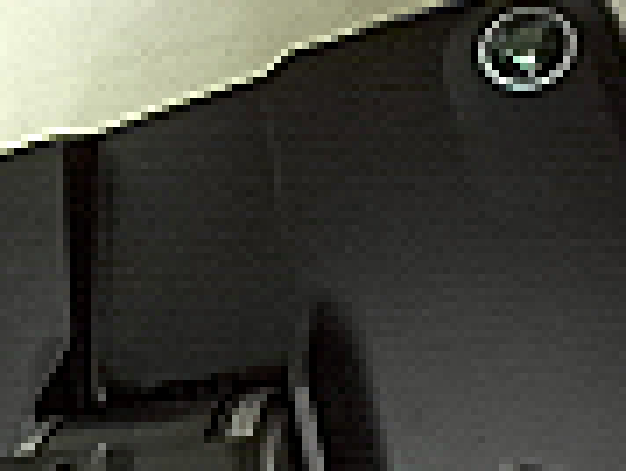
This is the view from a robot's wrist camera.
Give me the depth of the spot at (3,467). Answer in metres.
I'd say 0.189 m.

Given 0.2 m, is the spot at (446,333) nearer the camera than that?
no

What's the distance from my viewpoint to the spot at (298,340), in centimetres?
It's 41.4 cm away.

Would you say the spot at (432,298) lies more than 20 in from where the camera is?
no

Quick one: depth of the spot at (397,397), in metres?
I'd say 0.405 m.

